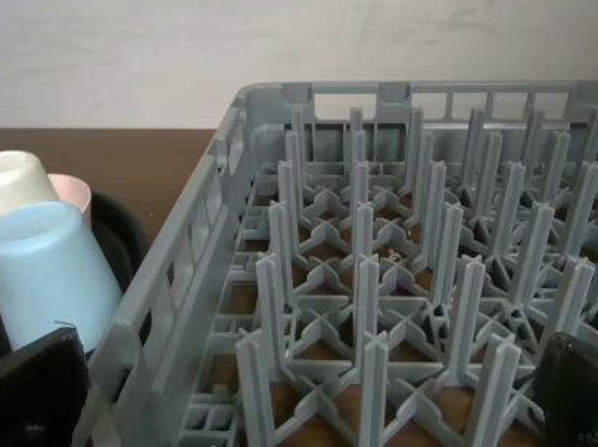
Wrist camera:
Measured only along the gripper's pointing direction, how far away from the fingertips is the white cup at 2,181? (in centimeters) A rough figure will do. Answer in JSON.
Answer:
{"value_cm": 24}
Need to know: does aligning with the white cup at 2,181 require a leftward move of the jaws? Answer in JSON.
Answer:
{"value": true}
